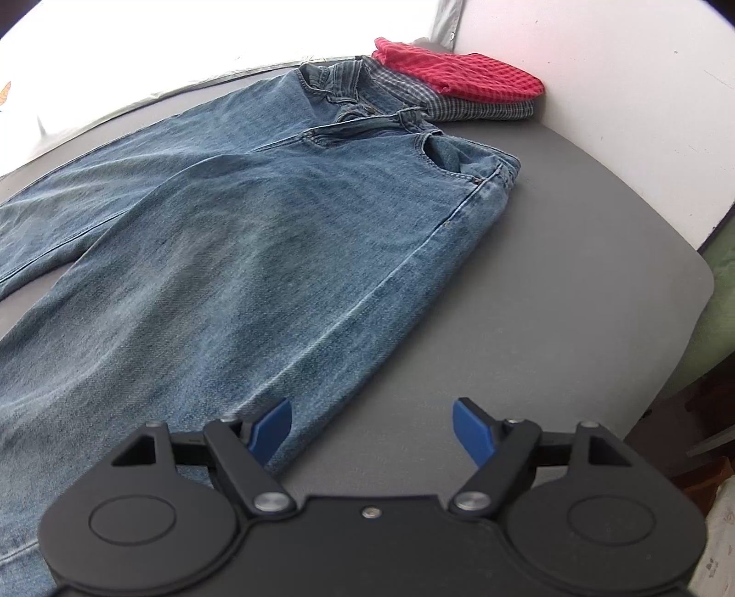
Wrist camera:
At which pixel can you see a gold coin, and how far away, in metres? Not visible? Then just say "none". none
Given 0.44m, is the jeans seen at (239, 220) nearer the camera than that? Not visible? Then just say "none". yes
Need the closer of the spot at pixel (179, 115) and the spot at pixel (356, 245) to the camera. Should be the spot at pixel (356, 245).
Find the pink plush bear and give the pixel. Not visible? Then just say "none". none
